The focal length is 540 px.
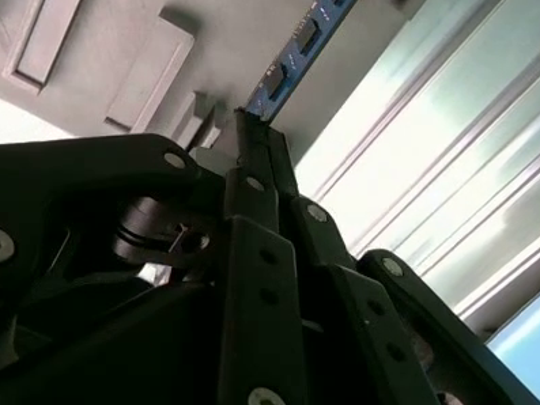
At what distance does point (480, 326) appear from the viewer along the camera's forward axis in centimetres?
33.1

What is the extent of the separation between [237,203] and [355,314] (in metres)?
0.03

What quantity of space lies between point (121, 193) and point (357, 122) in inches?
6.88

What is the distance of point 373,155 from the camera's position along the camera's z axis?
266 millimetres

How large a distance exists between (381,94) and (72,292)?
0.620 ft

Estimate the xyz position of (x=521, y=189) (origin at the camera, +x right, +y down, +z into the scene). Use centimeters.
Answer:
(12.5, -0.7, 28.2)

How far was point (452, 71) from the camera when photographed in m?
0.25

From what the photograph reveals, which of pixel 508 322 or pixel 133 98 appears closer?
pixel 133 98

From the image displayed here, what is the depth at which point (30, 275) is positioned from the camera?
0.226 feet

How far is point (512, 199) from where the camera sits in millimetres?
285

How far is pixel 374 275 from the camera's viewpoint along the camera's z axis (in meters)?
0.12

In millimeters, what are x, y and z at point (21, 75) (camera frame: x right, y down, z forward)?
(-106, -54, 219)

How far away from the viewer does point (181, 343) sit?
0.249ft

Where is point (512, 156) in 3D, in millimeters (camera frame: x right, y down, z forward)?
(116, -22, 272)

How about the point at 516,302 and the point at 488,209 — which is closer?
the point at 488,209

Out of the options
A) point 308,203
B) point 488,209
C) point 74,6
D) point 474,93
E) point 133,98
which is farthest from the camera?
point 488,209

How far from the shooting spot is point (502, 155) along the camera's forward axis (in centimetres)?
27.1

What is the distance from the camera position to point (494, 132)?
10.40 inches

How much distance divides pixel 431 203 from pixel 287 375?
22.7cm

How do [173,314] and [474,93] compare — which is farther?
[474,93]

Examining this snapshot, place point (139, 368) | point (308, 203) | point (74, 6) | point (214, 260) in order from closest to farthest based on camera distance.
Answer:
point (139, 368) < point (214, 260) < point (308, 203) < point (74, 6)

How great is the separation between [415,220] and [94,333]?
24.1cm

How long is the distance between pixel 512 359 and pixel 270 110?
0.22 metres
